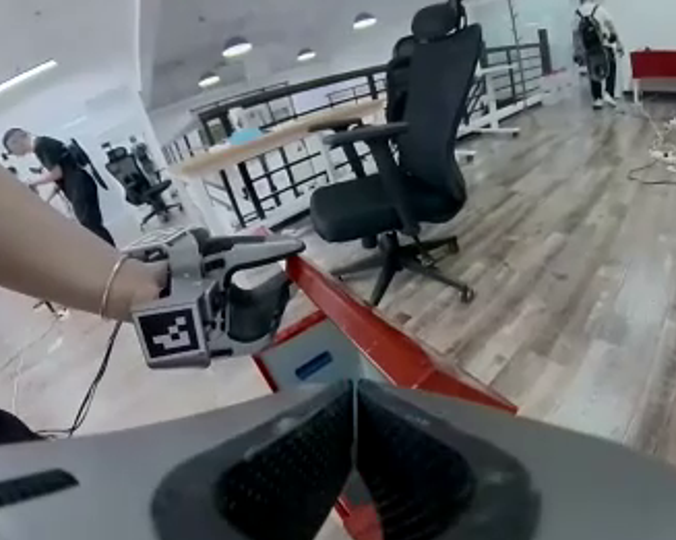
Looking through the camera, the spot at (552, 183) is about 1.79 m away.
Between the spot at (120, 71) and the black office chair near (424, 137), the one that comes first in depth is the black office chair near (424, 137).
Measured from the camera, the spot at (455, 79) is 0.88 m away.
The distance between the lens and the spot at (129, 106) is 4.83 m.
